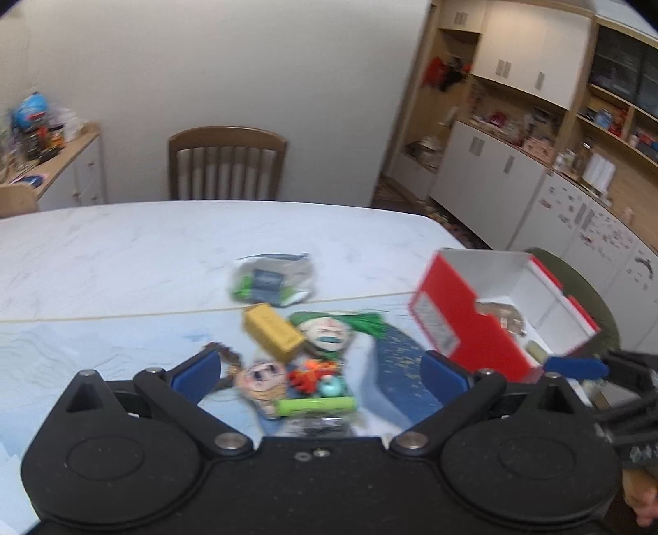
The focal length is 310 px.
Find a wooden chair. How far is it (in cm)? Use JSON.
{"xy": [226, 163], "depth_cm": 108.6}
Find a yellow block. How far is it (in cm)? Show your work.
Pixel: (272, 336)
Opposite edges: (245, 308), (296, 353)
Apparent size = √((296 - 245)² + (353 - 308)²) = 68 px
True size ≈ 7.8 cm
Distance = focal length · true size / apparent size = 310 · 7.8 / 68 = 35.6 cm
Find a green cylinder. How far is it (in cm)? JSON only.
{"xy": [316, 406], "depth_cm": 28.4}
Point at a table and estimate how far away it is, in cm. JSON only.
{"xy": [123, 255], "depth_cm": 40.8}
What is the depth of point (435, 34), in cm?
215.9
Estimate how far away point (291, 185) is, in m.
1.35
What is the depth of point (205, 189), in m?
1.10
